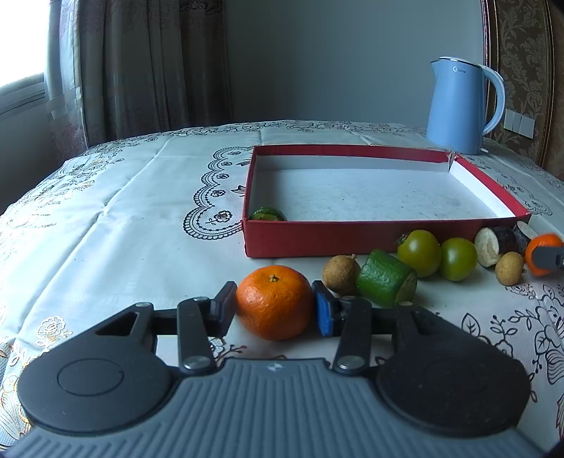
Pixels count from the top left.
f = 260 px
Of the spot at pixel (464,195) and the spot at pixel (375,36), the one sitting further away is the spot at pixel (375,36).
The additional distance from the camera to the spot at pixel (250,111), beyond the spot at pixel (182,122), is 31.8 cm.
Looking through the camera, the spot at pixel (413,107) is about 102.4 cm away.
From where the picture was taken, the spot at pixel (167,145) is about 49.2 cm away.
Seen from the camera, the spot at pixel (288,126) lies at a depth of 58.2 cm.
